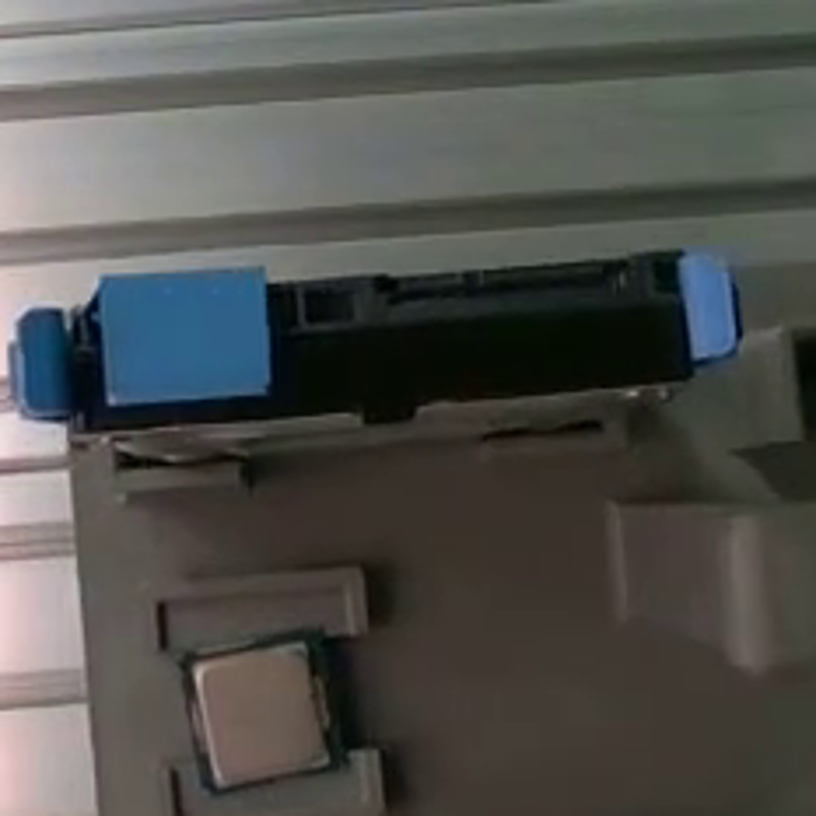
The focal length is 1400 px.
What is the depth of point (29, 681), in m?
0.375
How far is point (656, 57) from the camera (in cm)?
38.9
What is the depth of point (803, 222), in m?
0.385
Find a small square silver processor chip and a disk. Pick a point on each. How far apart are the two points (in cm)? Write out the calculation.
Small square silver processor chip: at (260, 716), depth ≈ 35.5 cm
Disk: at (372, 348), depth ≈ 22.3 cm
Difference in the image plane ≈ 9.0 cm
Depth difference = 35.5 − 22.3 = 13.2 cm
Total distance = √(difference in the image plane² + depth difference²) = √(9.0² + 13.2²) = 16.0 cm
